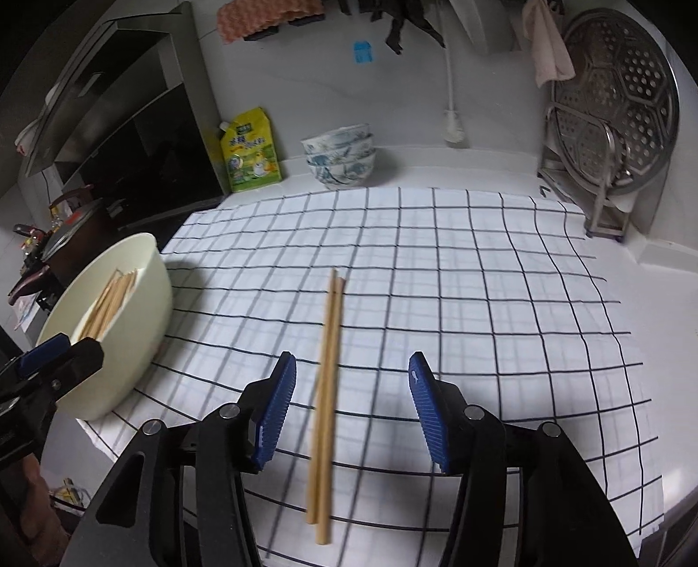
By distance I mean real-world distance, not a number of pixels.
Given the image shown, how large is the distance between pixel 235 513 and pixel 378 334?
0.638ft

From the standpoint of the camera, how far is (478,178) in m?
0.430

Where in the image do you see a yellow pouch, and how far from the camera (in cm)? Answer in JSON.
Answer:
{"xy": [249, 151], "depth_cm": 50.8}

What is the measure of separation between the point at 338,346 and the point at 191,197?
1.830 ft

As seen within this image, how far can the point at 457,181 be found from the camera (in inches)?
16.82

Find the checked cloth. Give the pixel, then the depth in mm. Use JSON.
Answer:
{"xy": [483, 305], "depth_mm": 227}

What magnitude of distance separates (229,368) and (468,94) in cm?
55.1

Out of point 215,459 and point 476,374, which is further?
point 476,374

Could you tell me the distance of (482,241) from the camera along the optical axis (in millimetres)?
291

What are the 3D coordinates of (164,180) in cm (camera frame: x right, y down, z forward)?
(-45.4, -26.0, 52.1)

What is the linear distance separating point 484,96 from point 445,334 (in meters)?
0.445

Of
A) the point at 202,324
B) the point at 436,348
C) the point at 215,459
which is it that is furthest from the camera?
the point at 202,324

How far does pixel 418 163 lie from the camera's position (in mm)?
481

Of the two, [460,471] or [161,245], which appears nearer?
[460,471]

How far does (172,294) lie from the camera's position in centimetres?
32.0

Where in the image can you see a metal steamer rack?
(616, 129)

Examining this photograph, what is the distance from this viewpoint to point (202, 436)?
60 mm

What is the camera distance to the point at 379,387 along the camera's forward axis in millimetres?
191

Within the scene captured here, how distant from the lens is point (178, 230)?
493 mm

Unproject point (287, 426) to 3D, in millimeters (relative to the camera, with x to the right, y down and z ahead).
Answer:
(-46, 105, 178)
